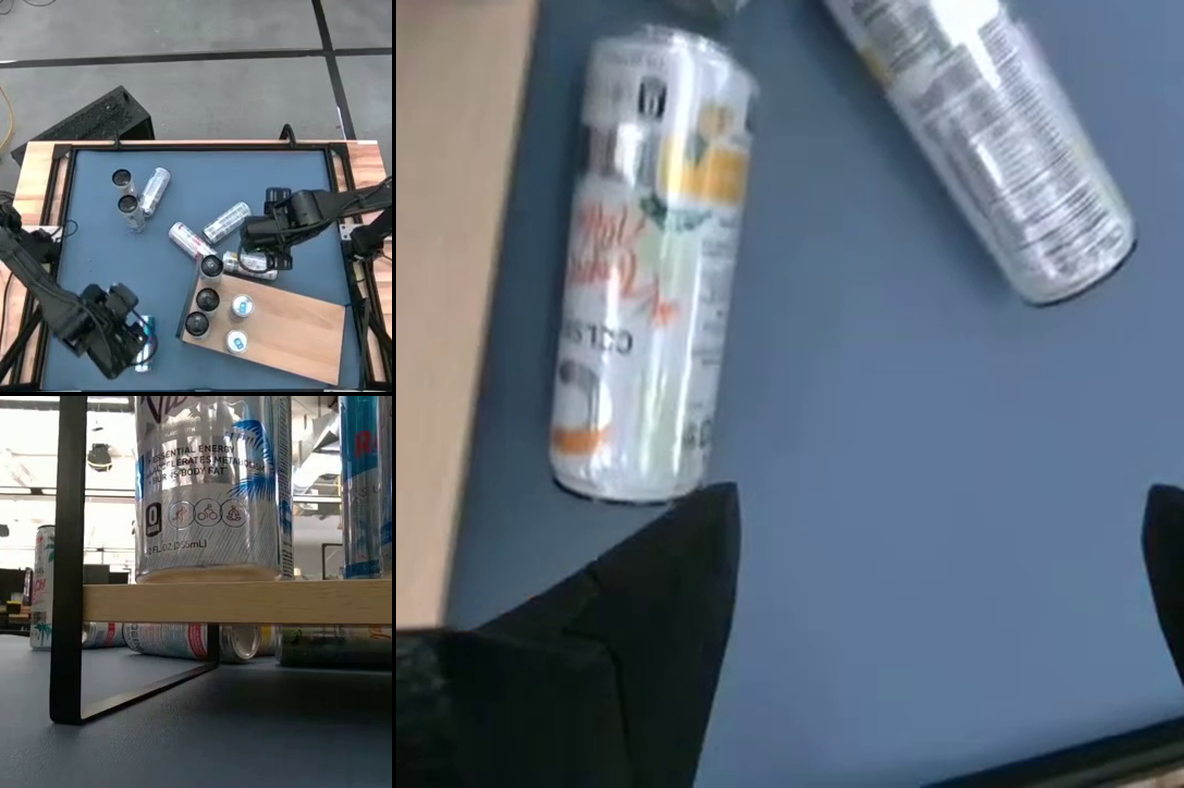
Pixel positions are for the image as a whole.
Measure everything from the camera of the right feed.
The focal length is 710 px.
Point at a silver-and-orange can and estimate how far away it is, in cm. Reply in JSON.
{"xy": [644, 261], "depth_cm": 23.2}
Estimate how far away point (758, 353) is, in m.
0.305
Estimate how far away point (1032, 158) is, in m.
0.264
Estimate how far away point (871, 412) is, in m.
0.329
